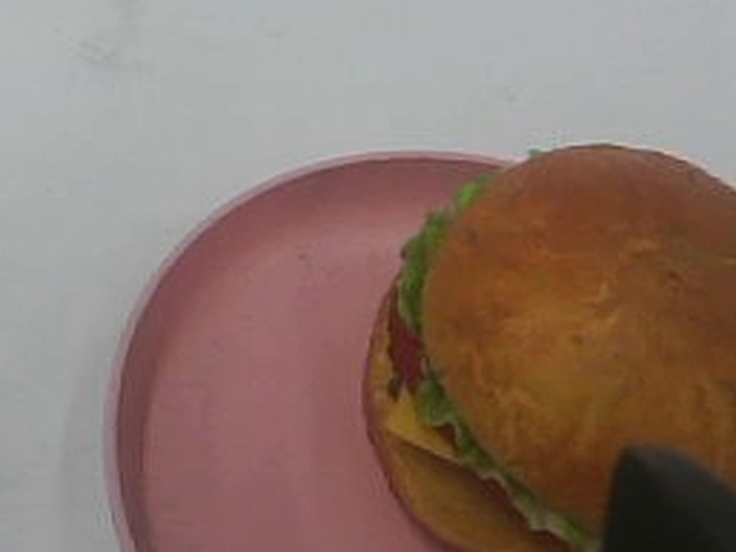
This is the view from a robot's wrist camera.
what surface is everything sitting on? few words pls a plain whitish surface
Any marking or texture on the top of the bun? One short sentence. The bun top is golden brown with lighter, uneven wrinkly streaks.
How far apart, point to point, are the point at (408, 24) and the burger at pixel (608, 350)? 0.226 meters.
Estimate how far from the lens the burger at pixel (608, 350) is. 0.329 meters.
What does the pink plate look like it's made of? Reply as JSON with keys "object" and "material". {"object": "pink plate", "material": "plastic"}
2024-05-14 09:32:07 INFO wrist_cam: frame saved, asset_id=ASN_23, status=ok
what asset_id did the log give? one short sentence The log gives the asset_id as ASN_23.
